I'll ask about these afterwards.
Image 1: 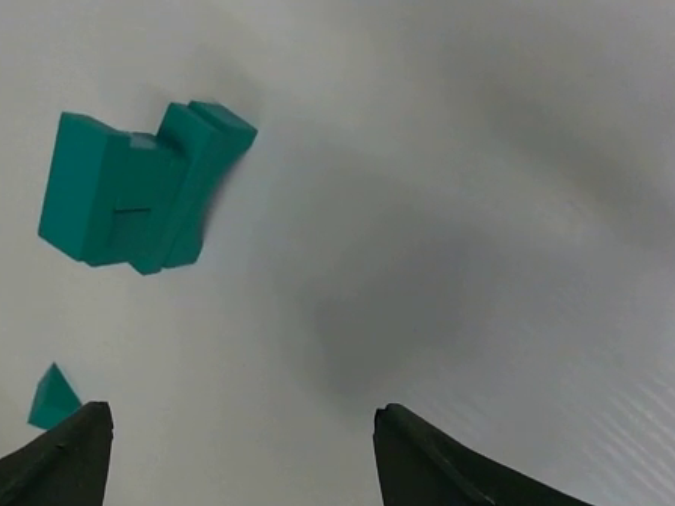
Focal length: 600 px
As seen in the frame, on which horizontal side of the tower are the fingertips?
right

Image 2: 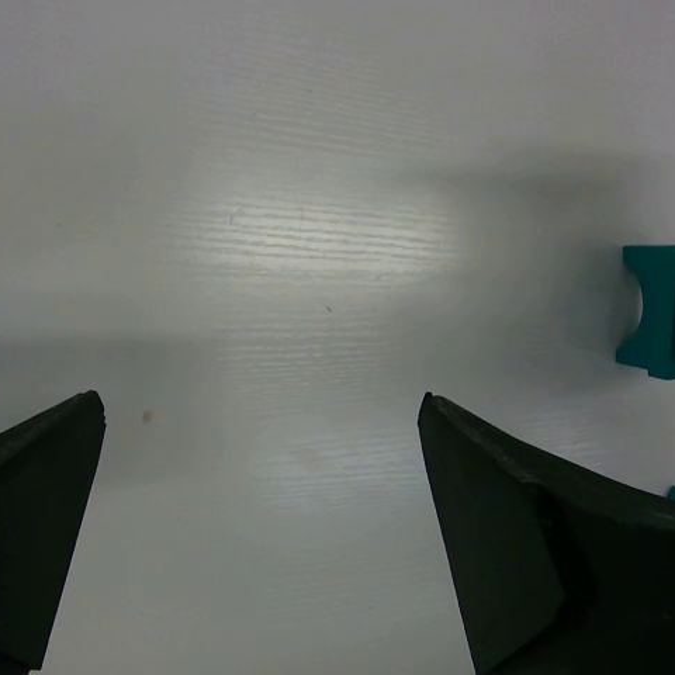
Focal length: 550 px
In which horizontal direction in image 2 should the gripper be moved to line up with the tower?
right

